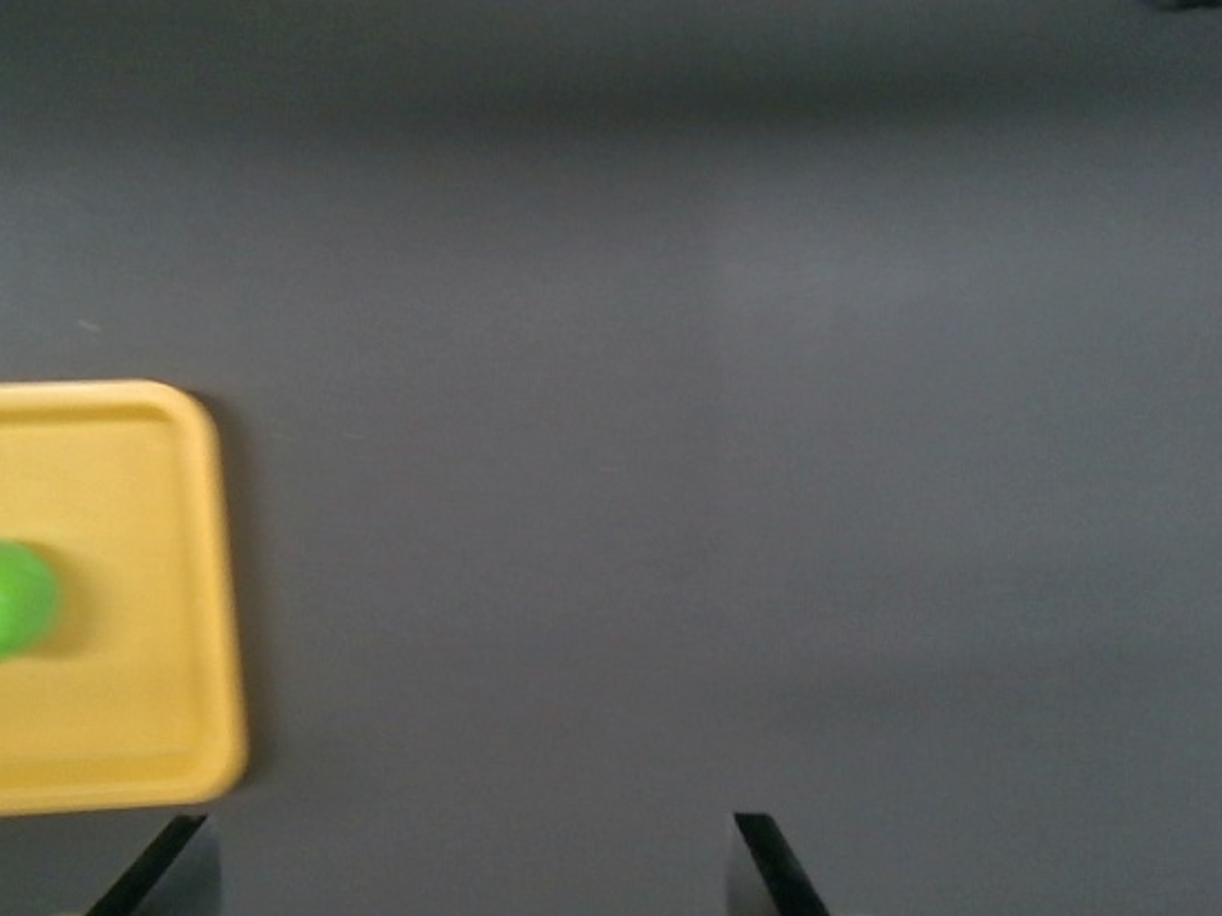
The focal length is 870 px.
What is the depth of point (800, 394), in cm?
57.2
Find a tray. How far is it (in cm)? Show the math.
Pixel: (117, 713)
Edges: (3, 386), (20, 812)
Apparent span = sqrt((20 - 3)^2 + (812 - 386)^2) = 426 px
Physical span ≈ 27.1 cm
Depth = focal length * physical span / apparent span = 870 * 27.1 / 426 = 55.3 cm
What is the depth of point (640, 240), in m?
0.546
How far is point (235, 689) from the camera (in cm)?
54.6
